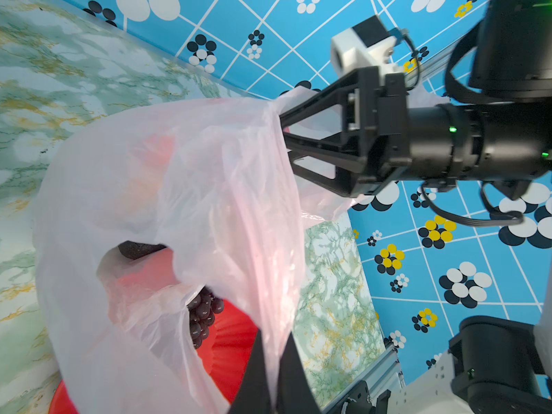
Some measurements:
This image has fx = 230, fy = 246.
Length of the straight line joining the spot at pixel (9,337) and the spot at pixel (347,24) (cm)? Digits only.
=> 77.1
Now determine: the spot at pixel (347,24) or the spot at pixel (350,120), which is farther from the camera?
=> spot at pixel (347,24)
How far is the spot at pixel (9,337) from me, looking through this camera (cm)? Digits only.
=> 23.5
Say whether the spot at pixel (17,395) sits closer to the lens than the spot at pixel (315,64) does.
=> Yes
